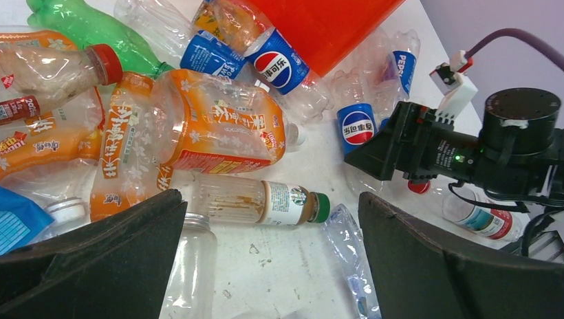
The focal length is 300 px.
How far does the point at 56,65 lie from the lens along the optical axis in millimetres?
271

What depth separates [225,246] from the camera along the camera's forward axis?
35.6cm

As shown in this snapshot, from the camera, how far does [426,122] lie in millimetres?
358

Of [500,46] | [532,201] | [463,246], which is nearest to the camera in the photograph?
[463,246]

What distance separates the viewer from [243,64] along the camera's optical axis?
38.9 centimetres

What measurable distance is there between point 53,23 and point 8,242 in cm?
22.5

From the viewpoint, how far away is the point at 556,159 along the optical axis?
0.902 ft

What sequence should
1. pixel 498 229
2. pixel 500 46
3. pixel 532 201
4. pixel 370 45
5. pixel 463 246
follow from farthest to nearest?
pixel 500 46, pixel 370 45, pixel 498 229, pixel 532 201, pixel 463 246

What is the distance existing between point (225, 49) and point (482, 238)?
55.9 centimetres

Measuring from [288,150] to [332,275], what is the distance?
0.608 feet

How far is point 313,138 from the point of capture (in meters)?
0.470

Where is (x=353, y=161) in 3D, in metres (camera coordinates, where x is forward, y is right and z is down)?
(0.421, 0.101, 0.003)

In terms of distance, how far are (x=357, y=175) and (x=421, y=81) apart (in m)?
0.321

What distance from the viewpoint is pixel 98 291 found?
0.079m

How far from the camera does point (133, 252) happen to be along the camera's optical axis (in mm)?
97

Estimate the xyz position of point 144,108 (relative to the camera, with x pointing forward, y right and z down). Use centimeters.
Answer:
(32.9, -15.3, -5.6)

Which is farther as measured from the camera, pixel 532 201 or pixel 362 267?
pixel 362 267

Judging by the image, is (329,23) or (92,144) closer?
(92,144)

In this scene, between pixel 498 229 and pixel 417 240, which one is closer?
pixel 417 240

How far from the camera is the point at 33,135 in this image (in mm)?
266

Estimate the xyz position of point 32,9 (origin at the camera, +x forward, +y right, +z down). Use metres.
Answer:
(0.310, -0.263, -0.159)

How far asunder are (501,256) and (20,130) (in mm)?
350

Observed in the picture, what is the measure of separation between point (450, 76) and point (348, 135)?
157mm
